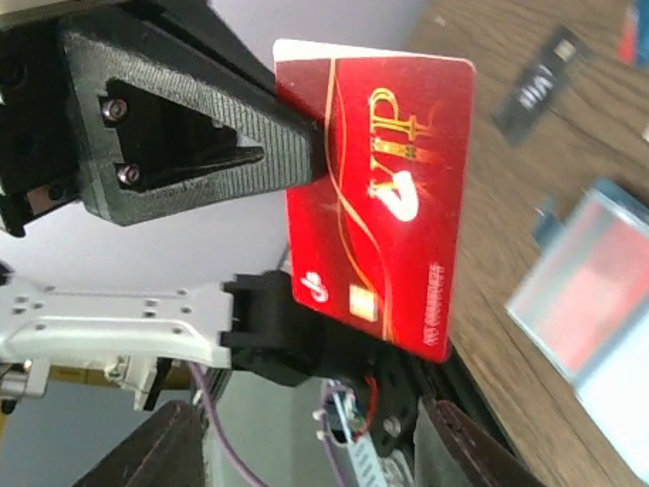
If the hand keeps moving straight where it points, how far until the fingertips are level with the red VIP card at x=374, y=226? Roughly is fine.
About 6 cm
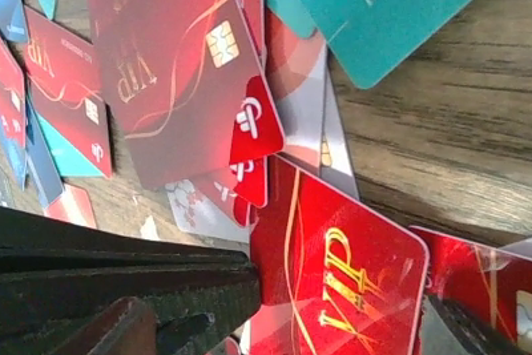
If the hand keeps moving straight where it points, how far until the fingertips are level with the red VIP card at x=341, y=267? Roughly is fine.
About 2 cm
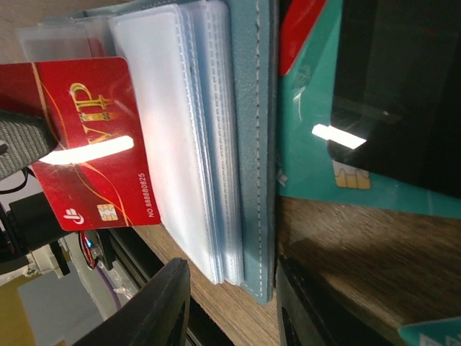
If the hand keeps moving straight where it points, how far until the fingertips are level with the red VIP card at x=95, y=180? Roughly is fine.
About 5 cm
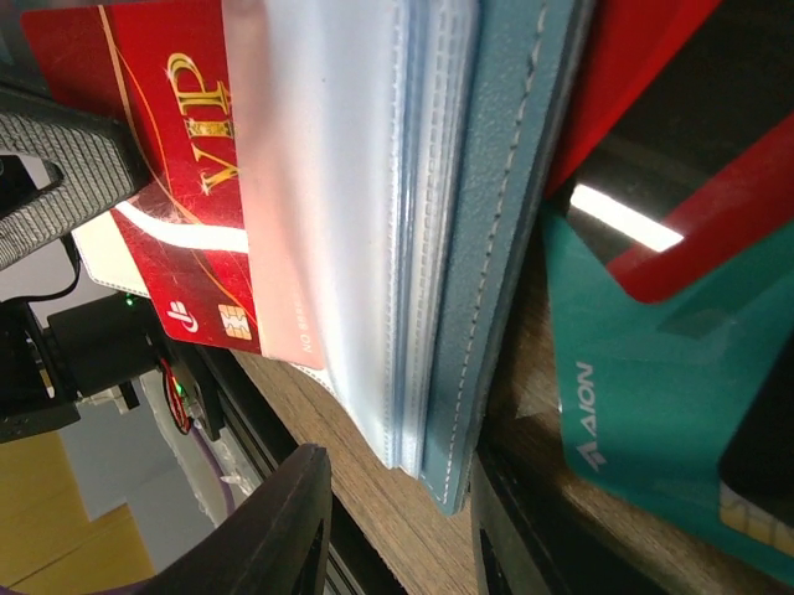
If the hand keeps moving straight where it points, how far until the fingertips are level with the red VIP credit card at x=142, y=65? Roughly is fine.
About 3 cm
